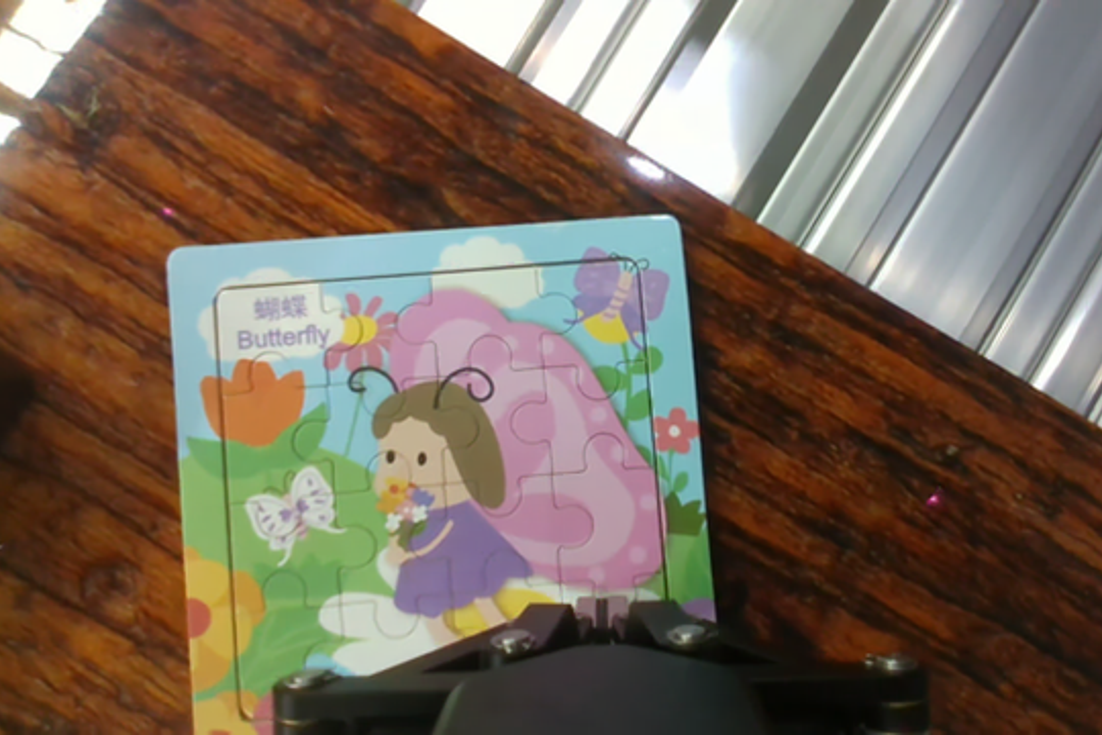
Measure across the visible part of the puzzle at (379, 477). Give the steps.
Physical size ≈ 14.8 cm
Edge pixels: (181, 491), (698, 456)
Size in the image = √((698 − 181)² + (491 − 456)²) = 518 px
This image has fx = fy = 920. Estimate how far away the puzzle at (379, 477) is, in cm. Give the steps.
Distance from the camera = focal length × physical size ÷ size in the image = 920 × 14.8 ÷ 518 = 26.3 cm
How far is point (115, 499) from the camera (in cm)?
26.5
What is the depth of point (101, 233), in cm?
27.0
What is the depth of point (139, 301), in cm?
26.9
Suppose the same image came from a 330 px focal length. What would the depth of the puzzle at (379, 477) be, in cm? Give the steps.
Distance from the camera = focal length × physical size ÷ size in the image = 330 × 14.8 ÷ 518 = 9.4 cm
